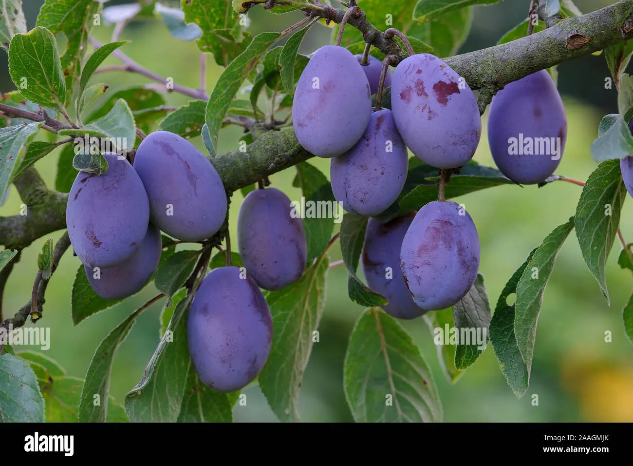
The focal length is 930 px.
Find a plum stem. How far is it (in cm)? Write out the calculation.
Pixel: (382, 82)
Edges: (376, 111), (388, 55)
Apparent size = sqrt((388 - 376)^2 + (111 - 55)^2) = 57 px
Physical size ≈ 2.0 cm
Depth = focal length * physical size / apparent size = 930 * 2.0 / 57 = 32.6 cm
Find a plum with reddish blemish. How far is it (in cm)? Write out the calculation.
Pixel: (228, 330)
Edges: (227, 392), (230, 267)
Apparent size = sqrt((230 - 227)^2 + (392 - 267)^2) = 125 px
Physical size ≈ 4.7 cm
Depth = focal length * physical size / apparent size = 930 * 4.7 / 125 = 35.0 cm
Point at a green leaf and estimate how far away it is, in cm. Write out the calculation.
Pixel: (293, 339)
Edges: (275, 414), (323, 254)
Apparent size = sqrt((323 - 275)^2 + (414 - 254)^2) = 167 px
Physical size ≈ 7.3 cm
Depth = focal length * physical size / apparent size = 930 * 7.3 / 167 = 40.7 cm
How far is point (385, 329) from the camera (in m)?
0.444
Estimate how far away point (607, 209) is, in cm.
33.4
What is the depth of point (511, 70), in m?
0.318
